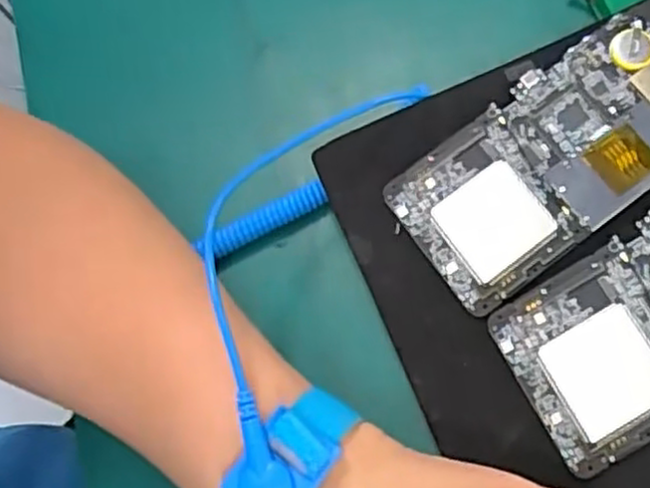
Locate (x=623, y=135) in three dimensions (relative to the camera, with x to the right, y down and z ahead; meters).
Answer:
(0.130, -0.047, 0.301)

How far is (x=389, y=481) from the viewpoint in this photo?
0.838ft

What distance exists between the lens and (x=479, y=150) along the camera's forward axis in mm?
320

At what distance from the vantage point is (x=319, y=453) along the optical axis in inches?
9.71

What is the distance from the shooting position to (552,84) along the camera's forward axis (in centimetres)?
31.7

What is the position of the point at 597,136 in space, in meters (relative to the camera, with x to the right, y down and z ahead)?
(0.121, -0.047, 0.306)

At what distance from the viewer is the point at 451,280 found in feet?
1.027

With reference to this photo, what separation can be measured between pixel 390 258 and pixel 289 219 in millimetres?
56

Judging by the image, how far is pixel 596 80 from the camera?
31.2 centimetres

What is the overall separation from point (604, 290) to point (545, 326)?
1.11 inches

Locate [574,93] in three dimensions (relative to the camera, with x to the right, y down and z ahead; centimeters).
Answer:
(11.3, -6.8, 31.4)

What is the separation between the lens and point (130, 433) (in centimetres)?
29.5

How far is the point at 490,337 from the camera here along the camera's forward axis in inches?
11.99

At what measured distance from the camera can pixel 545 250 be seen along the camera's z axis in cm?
30.2

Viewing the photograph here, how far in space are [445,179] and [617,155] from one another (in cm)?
7.6
